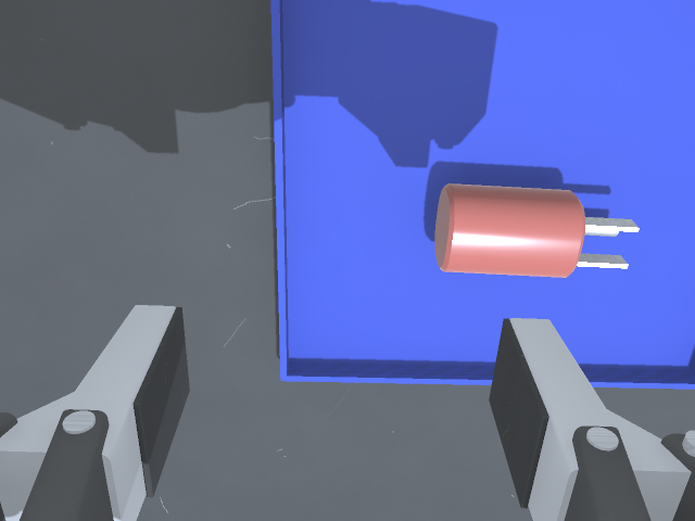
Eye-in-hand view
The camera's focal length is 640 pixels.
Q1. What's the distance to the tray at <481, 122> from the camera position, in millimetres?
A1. The z-distance from the camera to the tray at <481, 122> is 201 mm.

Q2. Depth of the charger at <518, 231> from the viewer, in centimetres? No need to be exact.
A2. From the lens, the charger at <518, 231> is about 19 cm away.

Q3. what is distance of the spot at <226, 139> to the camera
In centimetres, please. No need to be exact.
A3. The spot at <226, 139> appears at a camera distance of 21 cm.

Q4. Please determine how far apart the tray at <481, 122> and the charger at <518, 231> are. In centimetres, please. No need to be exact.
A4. Measured in 3D, the distance from the tray at <481, 122> to the charger at <518, 231> is 4 cm.

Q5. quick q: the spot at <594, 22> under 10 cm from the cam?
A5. no

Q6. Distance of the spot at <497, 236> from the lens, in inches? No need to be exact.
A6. The camera is separated from the spot at <497, 236> by 8 in.

